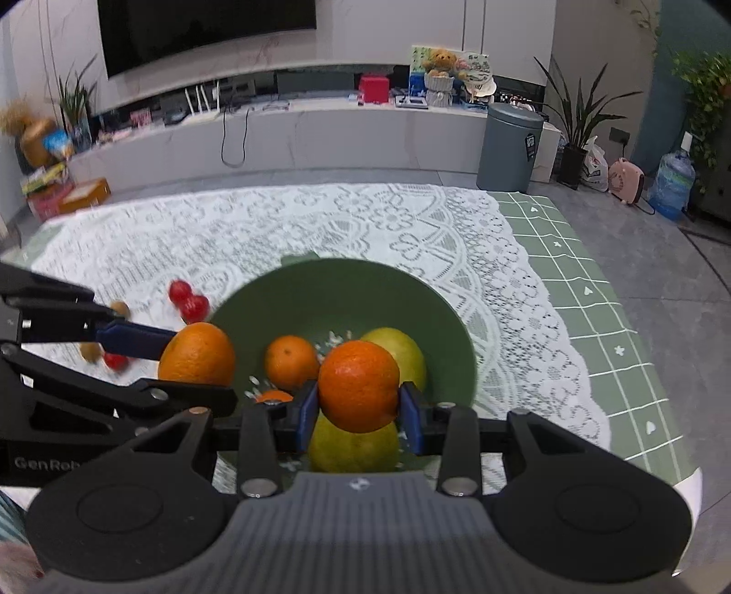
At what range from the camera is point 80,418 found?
71mm

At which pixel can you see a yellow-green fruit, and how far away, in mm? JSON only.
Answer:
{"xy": [354, 446], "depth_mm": 200}

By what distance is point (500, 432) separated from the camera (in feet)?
0.279

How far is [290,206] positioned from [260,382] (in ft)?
1.046

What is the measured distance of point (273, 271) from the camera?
0.280m

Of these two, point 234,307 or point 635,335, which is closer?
point 234,307

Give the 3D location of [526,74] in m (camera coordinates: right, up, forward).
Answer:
(0.876, 1.230, 1.337)

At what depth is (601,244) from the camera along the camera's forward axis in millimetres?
1189

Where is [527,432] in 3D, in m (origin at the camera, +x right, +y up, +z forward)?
(0.042, -0.031, 0.075)

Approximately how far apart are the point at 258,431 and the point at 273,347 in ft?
0.682

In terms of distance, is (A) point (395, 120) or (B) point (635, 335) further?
(A) point (395, 120)

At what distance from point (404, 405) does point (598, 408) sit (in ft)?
0.877

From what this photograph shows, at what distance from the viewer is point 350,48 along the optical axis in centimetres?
132.9

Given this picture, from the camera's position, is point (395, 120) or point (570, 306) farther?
point (395, 120)

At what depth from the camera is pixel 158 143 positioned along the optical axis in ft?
4.613

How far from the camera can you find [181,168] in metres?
1.523

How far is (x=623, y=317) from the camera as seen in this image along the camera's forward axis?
34.3cm

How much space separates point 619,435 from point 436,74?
1.639m
